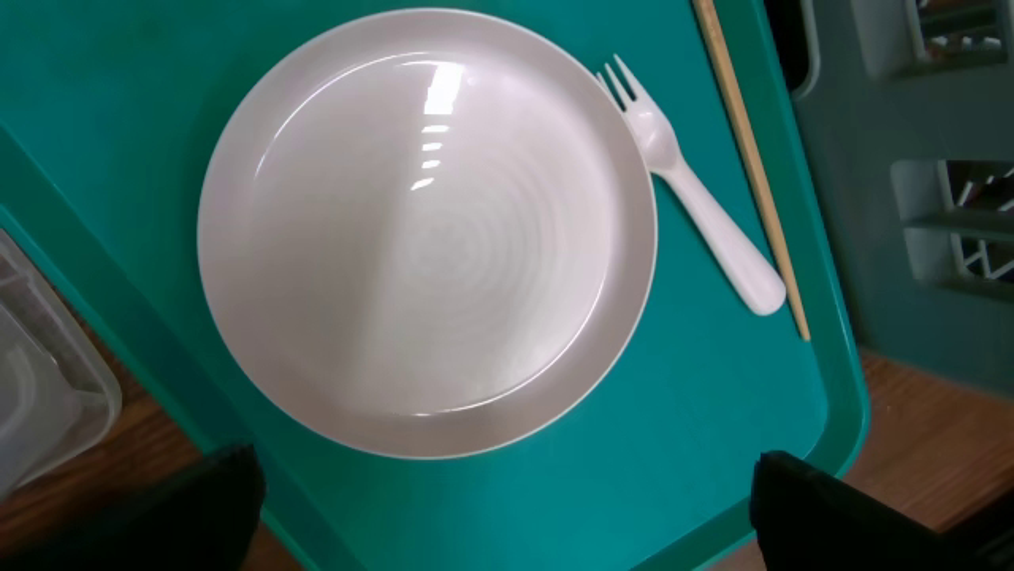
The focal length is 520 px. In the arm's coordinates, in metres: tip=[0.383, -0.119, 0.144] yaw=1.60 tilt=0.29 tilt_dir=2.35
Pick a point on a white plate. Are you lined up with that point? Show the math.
White plate: pixel (428, 221)
Going straight down, the gripper lands at: (437, 282)
Gap right in the image: about -0.003 m
Gap up in the image: about 0.027 m
Image right, in the arm's axes = (cos(yaw), sin(yaw)) = (cos(1.60), sin(1.60)) = (-0.029, 1.000)
Image up, in the arm's axes = (-sin(yaw), cos(yaw)) = (-1.000, -0.029)
Move = gap right * image right + gap up * image up = -0.003 * (-0.029, 1.000) + 0.027 * (-1.000, -0.029) = (-0.027, -0.004) m
New position = tip + move = (0.383, -0.119) + (-0.027, -0.004) = (0.356, -0.123) m
Distance to move = sqrt((-0.027)^2 + (-0.004)^2) = 0.027 m
Lined up (within 0.02 m)? 0.027 >= 0.02, so no
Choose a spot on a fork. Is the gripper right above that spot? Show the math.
Fork: pixel (745, 264)
Going straight down, the gripper lands at: (437, 282)
Gap right in the image: about 0.153 m
Gap up in the image: about 0.004 m
Image right, in the arm's axes = (cos(yaw), sin(yaw)) = (cos(1.60), sin(1.60)) = (-0.029, 1.000)
Image up, in the arm's axes = (-sin(yaw), cos(yaw)) = (-1.000, -0.029)
Move = gap right * image right + gap up * image up = 0.153 * (-0.029, 1.000) + 0.004 * (-1.000, -0.029) = (-0.008, 0.153) m
New position = tip + move = (0.383, -0.119) + (-0.008, 0.153) = (0.375, 0.034) m
Distance to move = sqrt((-0.008)^2 + 0.153^2) = 0.153 m
Lined up (within 0.02 m)? 0.153 >= 0.02, so no
